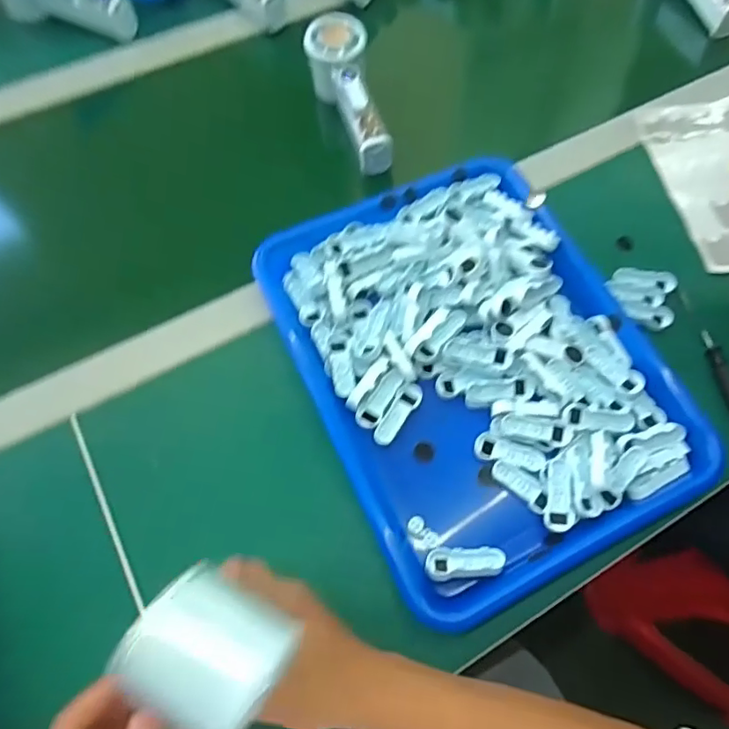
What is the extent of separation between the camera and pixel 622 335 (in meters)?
0.421

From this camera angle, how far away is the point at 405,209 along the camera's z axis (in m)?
0.488

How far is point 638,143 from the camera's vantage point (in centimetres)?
52.5

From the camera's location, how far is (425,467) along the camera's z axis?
411mm

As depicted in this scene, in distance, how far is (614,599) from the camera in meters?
0.899

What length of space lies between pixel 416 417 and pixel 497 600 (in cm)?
14.3

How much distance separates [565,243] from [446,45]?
1043 millimetres

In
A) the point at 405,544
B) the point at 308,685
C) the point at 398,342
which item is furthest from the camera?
the point at 398,342

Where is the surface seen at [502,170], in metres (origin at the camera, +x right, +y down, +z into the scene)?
(0.126, -0.174, 0.490)

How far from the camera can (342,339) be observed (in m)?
0.446

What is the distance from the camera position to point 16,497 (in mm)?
443

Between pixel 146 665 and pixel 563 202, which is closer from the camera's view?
pixel 146 665

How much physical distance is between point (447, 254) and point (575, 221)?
13.1cm

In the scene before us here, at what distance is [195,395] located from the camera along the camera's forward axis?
0.466 meters

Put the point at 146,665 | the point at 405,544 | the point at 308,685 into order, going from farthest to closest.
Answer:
the point at 405,544, the point at 308,685, the point at 146,665

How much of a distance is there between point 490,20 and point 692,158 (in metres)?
0.443

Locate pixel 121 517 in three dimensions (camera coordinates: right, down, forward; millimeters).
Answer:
(-178, 115, 439)

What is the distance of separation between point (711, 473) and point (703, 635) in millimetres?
805

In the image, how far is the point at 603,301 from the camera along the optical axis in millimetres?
434

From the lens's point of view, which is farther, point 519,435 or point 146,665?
point 519,435

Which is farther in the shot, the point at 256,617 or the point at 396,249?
the point at 396,249

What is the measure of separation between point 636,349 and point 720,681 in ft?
2.762

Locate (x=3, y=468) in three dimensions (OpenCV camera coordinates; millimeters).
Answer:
(-260, 77, 440)
